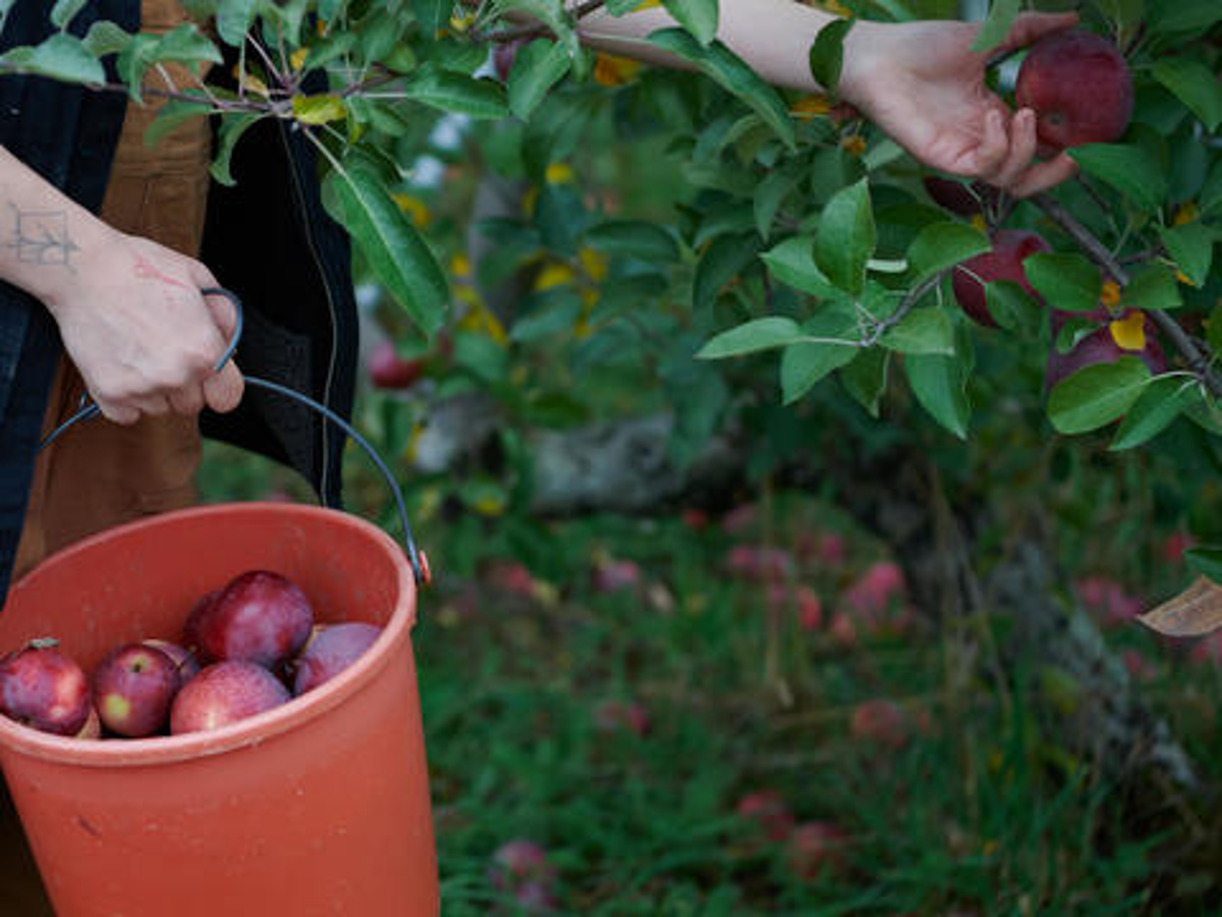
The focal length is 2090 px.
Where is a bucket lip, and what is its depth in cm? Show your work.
Pixel: (227, 732)
Opposite edges: (8, 747), (416, 584)
Apparent size = √((416 − 8)² + (747 − 584)²) = 439 px
True size ≈ 23.6 cm
Distance from the camera = focal length × true size ÷ apparent size = 2090 × 23.6 ÷ 439 = 112.4 cm
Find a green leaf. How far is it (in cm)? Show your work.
Pixel: (390, 243)
Opposite edges: (344, 164), (439, 327)
Apparent size = √((439 − 344)² + (327 − 164)²) = 189 px
True size ≈ 10.7 cm
Distance from the camera = focal length × true size ÷ apparent size = 2090 × 10.7 ÷ 189 = 118.3 cm
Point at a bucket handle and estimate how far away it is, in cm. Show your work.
Pixel: (304, 401)
Opposite edges: (85, 396), (426, 559)
Apparent size = √((426 − 85)² + (559 − 396)²) = 378 px
True size ≈ 22.1 cm
Distance from the camera = focal length × true size ÷ apparent size = 2090 × 22.1 ÷ 378 = 122.2 cm
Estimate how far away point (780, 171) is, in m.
1.373
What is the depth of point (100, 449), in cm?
142.2
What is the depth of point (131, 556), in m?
1.371
